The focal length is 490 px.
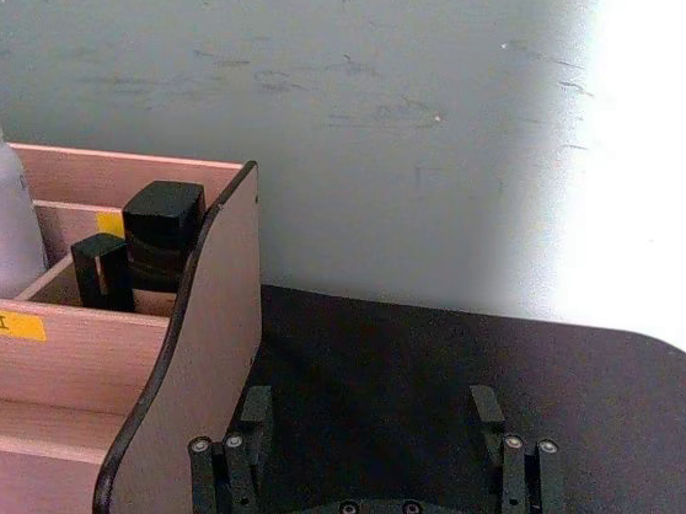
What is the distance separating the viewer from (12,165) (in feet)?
0.720

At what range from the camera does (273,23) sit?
32.5 cm

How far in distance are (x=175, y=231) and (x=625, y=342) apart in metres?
0.341

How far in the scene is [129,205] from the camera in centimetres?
21.0

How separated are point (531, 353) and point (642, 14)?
9.33 inches

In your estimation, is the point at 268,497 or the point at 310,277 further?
the point at 310,277

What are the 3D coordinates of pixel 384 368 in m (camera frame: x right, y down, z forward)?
(0.029, 0.077, 0.336)

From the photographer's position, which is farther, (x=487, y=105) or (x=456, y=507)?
(x=487, y=105)

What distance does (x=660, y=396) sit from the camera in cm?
32.9

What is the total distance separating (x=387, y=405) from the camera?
309mm

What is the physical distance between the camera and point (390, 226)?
1.290 feet

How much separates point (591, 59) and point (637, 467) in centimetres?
25.8

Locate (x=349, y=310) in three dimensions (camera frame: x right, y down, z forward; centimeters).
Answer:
(0.6, 4.3, 39.0)

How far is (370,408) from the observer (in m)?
0.306

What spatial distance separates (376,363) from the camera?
34.1cm

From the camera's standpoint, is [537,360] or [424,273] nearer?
[537,360]

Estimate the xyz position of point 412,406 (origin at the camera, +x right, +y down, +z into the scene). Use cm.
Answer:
(4.4, 9.5, 30.9)

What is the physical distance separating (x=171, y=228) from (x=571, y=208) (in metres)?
0.297

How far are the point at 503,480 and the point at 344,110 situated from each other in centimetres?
28.2

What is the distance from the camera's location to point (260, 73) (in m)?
0.343

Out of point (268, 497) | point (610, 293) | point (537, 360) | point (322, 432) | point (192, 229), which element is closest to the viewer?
point (192, 229)

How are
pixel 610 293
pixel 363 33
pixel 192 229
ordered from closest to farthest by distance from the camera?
1. pixel 192 229
2. pixel 363 33
3. pixel 610 293

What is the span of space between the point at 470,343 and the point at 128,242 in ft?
0.826
